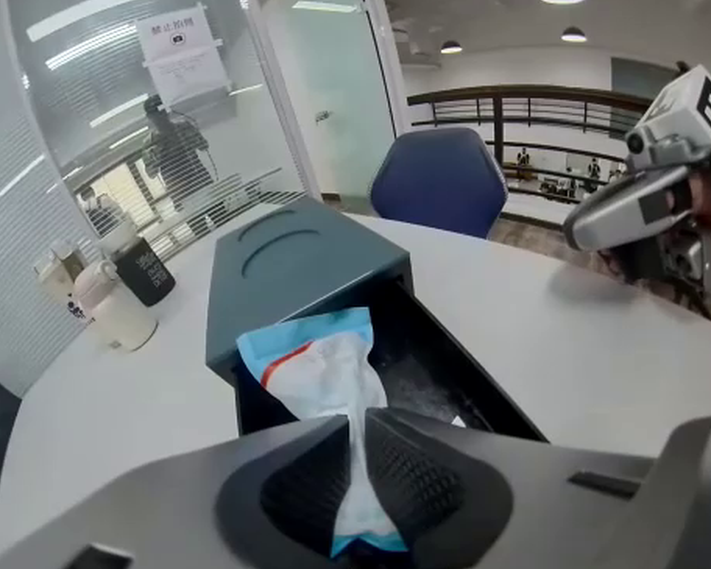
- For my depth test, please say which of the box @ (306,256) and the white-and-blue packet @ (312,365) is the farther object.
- The more distant is the box.
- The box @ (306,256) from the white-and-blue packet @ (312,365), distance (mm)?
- That's roughly 95 mm.
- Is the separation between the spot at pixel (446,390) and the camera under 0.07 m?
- no
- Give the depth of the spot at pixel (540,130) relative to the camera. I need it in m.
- 2.468 m from the camera.
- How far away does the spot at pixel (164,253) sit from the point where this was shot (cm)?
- 91.2 cm or so.
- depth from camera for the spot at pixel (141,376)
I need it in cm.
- Close to 22.3 cm.
